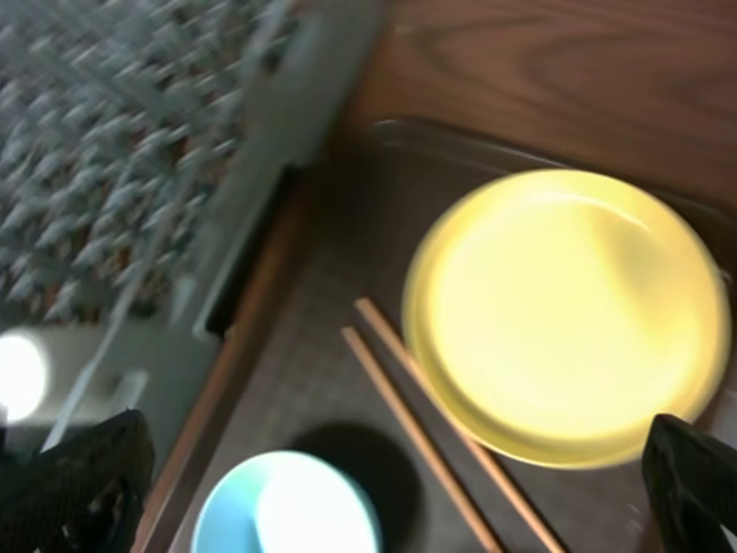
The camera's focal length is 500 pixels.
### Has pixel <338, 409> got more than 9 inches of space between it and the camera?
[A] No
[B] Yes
[B] Yes

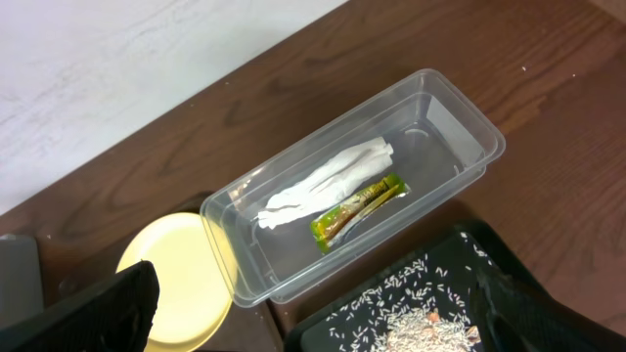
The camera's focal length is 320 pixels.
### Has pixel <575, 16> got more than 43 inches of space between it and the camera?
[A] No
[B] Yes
[A] No

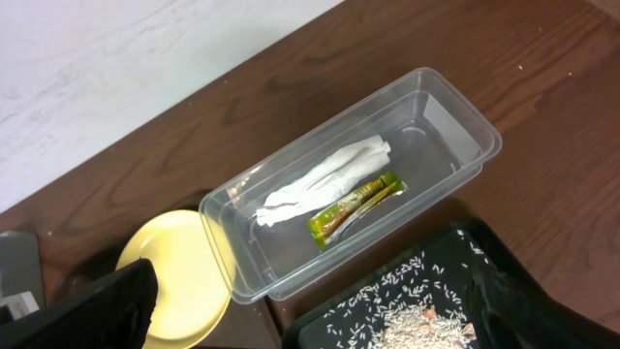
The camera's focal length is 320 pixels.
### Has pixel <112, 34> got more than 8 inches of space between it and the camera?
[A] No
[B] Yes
[B] Yes

